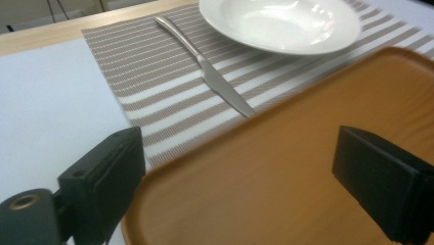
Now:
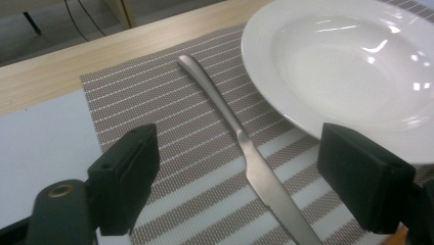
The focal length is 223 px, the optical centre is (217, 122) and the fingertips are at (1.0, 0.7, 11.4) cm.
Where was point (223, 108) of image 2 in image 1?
[188, 45]
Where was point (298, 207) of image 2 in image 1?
[238, 93]
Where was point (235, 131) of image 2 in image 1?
[196, 56]
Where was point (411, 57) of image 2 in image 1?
[311, 10]
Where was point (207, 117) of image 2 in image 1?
[176, 50]
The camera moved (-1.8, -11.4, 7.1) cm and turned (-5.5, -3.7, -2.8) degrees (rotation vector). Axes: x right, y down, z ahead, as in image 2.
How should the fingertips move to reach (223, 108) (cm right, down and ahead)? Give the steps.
Same point in image 1: (188, 45)
Lens distortion: small
Without the rotation = (188, 45) rotated by (5.5, 3.7, 2.8) degrees = (206, 20)
Parallax in y = 20 − 108 = -88 px
Pixels from centre = 20 − 122 = -102 px
Depth = (focal length × move down − pixels from centre × move ahead) ÷ parallax = (223 × (-11.4) − (-102) × 7.1) ÷ (-88) = (-2542.2 − (-724.2)) ÷ (-88) = -1818 ÷ (-88) = 20.7 cm
Right of the camera = (x − centre x) × depth ÷ focal length = (223 − 217) × 20.7 ÷ 223 = 0.6 cm
Down from the camera = (y − centre y) × depth ÷ focal length = (108 − 122) × 20.7 ÷ 223 = -1.3 cm
Offset = (right, down, depth) − fingertips = (0.6, -1.3, 20.7) − (1.0, 0.7, 11.4) = (-0.4, -2.0, 9.3) cm
Between the fingers? no
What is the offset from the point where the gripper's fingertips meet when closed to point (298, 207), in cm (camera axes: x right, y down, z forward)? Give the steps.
Same point in image 1: (238, 93)
Lens distortion: small
Without the rotation = (238, 93) rotated by (5.5, 3.7, 2.8) degrees = (255, 72)
Parallax in y = 72 − 207 = -135 px
Pixels from centre = 72 − 122 = -50 px
Depth = (focal length × move down − pixels from centre × move ahead) ÷ parallax = (223 × (-11.4) − (-50) × 7.1) ÷ (-135) = (-2542.2 − (-355)) ÷ (-135) = -2187.2 ÷ (-135) = 16.2 cm
Right of the camera = (x − centre x) × depth ÷ focal length = (298 − 217) × 16.2 ÷ 223 = 5.9 cm
Down from the camera = (y − centre y) × depth ÷ focal length = (207 − 122) × 16.2 ÷ 223 = 6.2 cm
Offset = (right, down, depth) − fingertips = (5.9, 6.2, 16.2) − (1.0, 0.7, 11.4) = (4.9, 5.5, 4.8) cm
Between the fingers? no
